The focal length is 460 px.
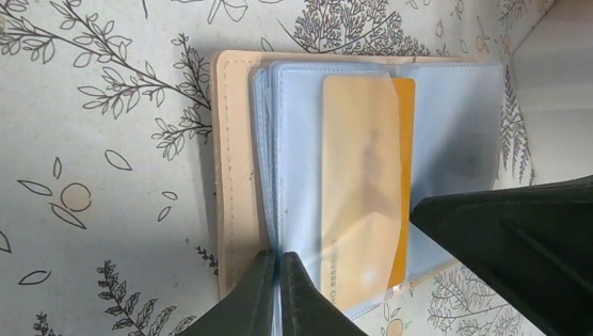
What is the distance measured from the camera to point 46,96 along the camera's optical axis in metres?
0.107

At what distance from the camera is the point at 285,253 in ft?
0.450

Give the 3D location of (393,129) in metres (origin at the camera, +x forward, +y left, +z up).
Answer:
(0.176, -0.036, 0.014)

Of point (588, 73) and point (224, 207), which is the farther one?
point (588, 73)

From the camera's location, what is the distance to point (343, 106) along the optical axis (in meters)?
0.160

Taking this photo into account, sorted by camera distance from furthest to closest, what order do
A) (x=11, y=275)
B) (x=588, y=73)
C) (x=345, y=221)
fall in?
(x=588, y=73) → (x=345, y=221) → (x=11, y=275)

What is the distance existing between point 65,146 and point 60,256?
0.027 meters

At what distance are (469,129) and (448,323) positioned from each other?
4.10 inches

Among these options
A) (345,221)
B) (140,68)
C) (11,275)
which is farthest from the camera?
(345,221)

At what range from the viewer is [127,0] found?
12.0 centimetres

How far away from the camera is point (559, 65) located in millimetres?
258

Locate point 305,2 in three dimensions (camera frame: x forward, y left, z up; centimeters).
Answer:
(16.3, -0.3, 5.7)

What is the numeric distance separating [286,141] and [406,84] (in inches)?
2.56

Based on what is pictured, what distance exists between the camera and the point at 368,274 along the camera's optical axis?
176 mm

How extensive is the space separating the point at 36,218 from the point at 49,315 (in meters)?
0.024

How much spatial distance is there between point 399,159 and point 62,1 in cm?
12.4

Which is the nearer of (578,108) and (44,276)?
(44,276)

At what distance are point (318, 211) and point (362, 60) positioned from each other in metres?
0.064

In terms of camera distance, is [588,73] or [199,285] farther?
[588,73]

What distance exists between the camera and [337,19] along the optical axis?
0.573 ft

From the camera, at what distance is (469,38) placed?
0.798ft

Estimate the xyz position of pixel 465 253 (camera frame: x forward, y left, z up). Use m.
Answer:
(0.189, -0.070, -0.036)

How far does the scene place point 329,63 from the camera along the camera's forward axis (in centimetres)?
15.5
